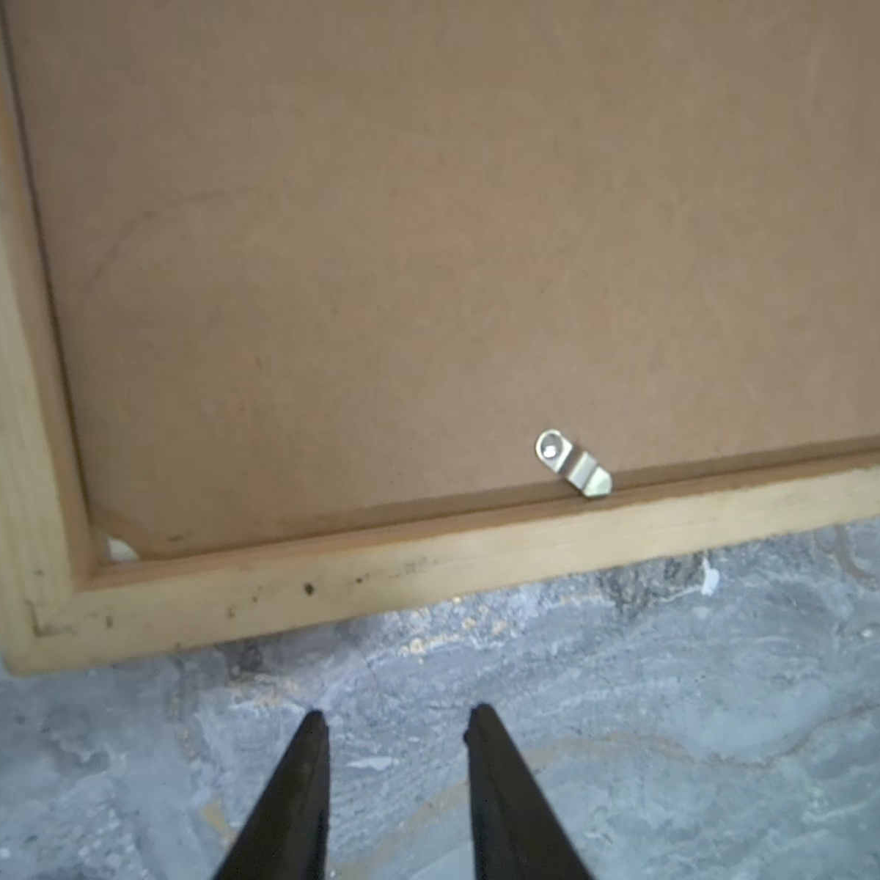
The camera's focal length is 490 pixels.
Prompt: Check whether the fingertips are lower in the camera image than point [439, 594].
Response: yes

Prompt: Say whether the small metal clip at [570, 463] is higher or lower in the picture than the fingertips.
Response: higher

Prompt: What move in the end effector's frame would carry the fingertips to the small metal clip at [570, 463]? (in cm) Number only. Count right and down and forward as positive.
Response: +4.4, -3.2, +4.5

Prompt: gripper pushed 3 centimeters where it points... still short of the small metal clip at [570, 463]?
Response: yes

